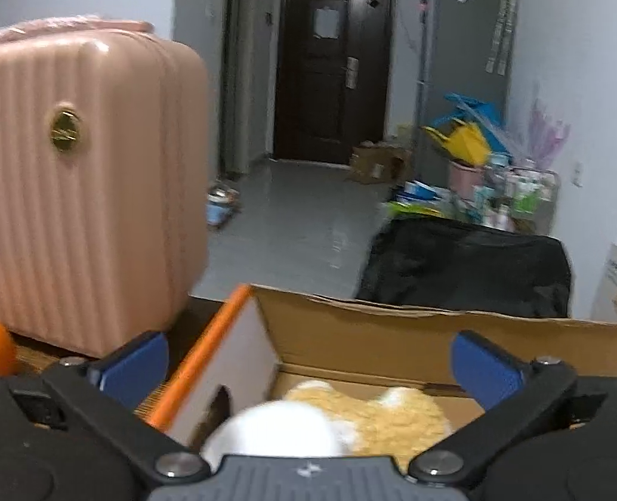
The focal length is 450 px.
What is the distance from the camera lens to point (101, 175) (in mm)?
239

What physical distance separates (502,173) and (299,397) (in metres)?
1.777

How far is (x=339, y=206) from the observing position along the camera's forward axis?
10.931ft

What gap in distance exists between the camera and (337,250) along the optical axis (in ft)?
8.470

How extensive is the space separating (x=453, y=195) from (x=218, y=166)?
5.903ft

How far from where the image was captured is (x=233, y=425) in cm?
17.5

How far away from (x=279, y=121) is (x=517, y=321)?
448.7cm

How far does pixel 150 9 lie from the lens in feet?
7.190

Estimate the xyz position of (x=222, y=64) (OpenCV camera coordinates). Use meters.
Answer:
(-0.670, -1.432, 3.198)

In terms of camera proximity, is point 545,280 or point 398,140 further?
point 398,140

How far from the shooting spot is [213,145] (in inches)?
126.66

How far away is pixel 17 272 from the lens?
27.8 centimetres

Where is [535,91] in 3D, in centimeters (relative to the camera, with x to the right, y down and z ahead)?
(115.3, -79.2, 195.3)

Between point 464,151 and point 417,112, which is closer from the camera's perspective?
point 464,151

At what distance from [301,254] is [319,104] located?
2427 mm

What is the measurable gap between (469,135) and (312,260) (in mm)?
1093

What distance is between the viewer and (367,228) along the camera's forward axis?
291.7cm

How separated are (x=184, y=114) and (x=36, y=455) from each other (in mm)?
281

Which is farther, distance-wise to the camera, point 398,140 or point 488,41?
point 398,140

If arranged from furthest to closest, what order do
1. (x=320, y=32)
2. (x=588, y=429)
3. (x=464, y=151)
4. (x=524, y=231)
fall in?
(x=320, y=32)
(x=464, y=151)
(x=524, y=231)
(x=588, y=429)

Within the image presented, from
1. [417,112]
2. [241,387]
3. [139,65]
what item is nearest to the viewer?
[139,65]

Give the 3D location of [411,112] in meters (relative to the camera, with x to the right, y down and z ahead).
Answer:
(1.041, -1.386, 4.282)

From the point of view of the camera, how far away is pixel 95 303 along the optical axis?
0.901 feet
